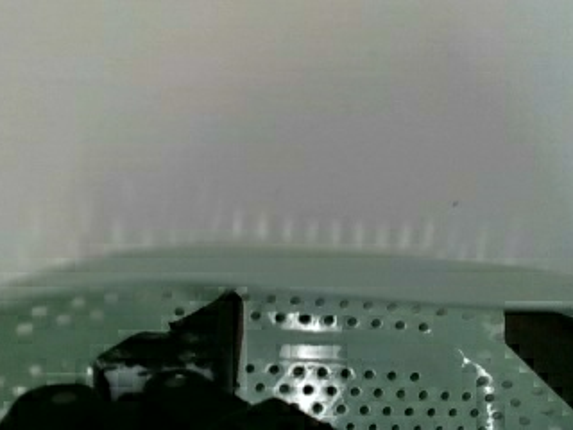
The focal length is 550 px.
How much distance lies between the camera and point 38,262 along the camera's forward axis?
196mm

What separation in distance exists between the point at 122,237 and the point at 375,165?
96 millimetres

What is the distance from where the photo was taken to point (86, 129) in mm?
194

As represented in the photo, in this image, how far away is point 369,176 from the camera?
0.204 meters

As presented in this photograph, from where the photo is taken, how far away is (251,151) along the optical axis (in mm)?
200

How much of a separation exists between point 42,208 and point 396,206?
128mm

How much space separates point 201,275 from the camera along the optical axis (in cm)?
20.2

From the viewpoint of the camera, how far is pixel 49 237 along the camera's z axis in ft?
0.642

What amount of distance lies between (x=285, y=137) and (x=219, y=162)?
0.026 meters

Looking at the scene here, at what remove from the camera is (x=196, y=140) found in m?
0.198

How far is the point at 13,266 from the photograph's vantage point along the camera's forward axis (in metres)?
0.196

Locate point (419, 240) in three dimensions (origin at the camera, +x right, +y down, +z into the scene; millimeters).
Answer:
(49, 10, 208)

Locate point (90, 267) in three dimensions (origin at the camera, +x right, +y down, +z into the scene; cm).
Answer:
(-7.1, 1.9, 19.8)
